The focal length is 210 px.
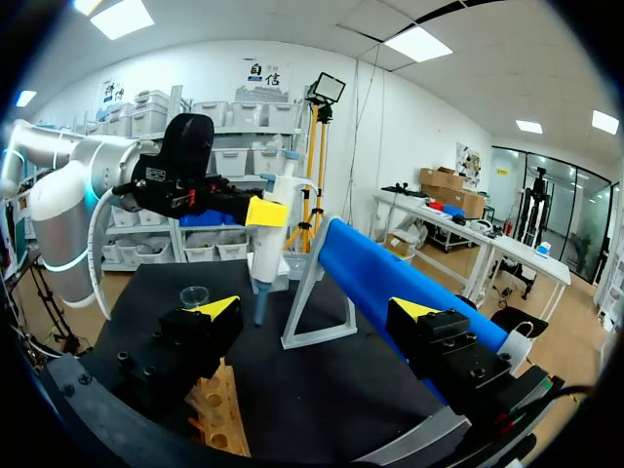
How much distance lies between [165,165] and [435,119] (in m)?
3.913

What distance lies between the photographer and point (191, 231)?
1916 millimetres

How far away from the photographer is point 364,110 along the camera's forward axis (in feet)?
7.705

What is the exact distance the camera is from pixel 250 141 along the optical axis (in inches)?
74.50

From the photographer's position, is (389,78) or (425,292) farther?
(389,78)

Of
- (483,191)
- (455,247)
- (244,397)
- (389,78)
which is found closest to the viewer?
(244,397)

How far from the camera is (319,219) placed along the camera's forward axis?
2.097 metres

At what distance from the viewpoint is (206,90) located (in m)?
1.634

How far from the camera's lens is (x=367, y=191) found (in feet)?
8.982

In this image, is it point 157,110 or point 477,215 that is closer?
point 157,110

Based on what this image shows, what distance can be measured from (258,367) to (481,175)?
5.679 m

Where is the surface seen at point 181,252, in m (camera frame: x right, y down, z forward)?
(-1.258, 0.226, 1.623)

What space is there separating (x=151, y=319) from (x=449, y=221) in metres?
1.973

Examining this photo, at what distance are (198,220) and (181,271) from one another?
116.2cm

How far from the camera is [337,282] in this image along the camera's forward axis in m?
0.253

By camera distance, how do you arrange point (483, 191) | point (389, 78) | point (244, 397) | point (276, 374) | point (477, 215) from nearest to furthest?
point (244, 397) → point (276, 374) → point (389, 78) → point (477, 215) → point (483, 191)

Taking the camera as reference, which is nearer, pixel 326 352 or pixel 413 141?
pixel 326 352

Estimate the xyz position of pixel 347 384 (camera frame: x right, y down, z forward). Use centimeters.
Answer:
(5.5, 27.6, 28.2)

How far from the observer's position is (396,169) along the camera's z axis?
2.809 metres

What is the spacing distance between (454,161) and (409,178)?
4.602 ft

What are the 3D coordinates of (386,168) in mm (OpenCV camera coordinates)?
(1006, -853, 2739)

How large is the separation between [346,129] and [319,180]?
89.6 centimetres

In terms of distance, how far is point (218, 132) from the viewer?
4.647 feet
